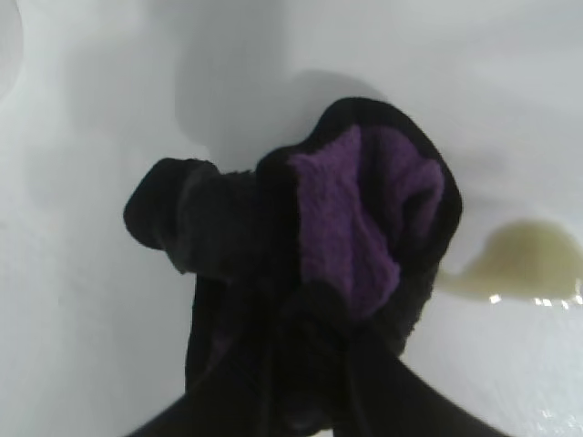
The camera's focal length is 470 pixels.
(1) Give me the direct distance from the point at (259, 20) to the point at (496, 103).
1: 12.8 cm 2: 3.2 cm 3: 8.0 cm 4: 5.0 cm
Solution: 3
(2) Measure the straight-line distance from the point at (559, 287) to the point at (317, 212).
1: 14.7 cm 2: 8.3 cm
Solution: 2
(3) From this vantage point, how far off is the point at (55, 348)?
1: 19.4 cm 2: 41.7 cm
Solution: 1
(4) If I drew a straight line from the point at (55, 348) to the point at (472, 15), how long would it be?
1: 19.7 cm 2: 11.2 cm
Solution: 1
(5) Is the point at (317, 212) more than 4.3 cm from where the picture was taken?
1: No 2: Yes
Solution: 2
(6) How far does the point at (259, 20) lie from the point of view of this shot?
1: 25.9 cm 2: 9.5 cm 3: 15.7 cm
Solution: 3
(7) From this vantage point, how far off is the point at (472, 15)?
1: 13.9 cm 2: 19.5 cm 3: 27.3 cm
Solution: 1
